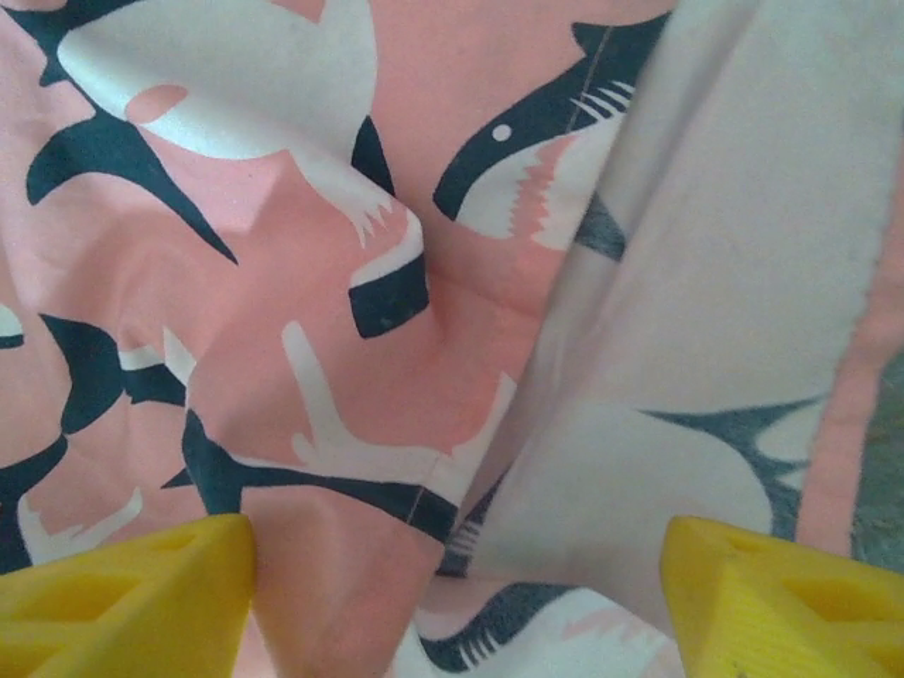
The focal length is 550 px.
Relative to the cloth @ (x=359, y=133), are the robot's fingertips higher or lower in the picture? Lower
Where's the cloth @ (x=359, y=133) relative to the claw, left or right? Left
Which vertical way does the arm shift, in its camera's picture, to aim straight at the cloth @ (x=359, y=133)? Up
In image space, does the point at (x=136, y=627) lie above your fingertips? No
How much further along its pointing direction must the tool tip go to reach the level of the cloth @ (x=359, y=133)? 8 cm
